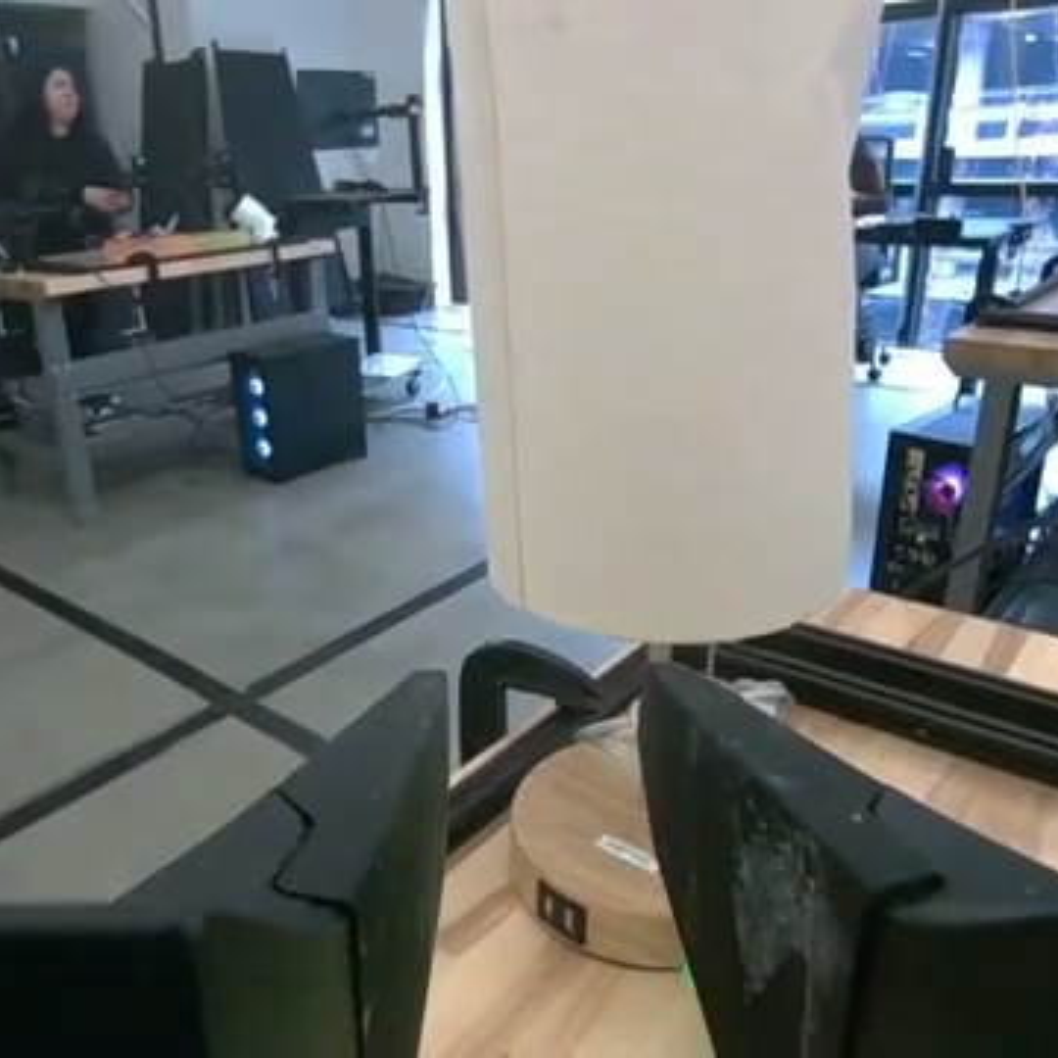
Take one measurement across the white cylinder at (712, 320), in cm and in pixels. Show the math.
Real size ≈ 13.7 cm
Opposite edges: (474, 320), (853, 320)
Size in pixels = 853 - 474 = 379 px
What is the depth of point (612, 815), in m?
0.47
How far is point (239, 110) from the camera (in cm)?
369.0
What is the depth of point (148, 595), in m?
2.82
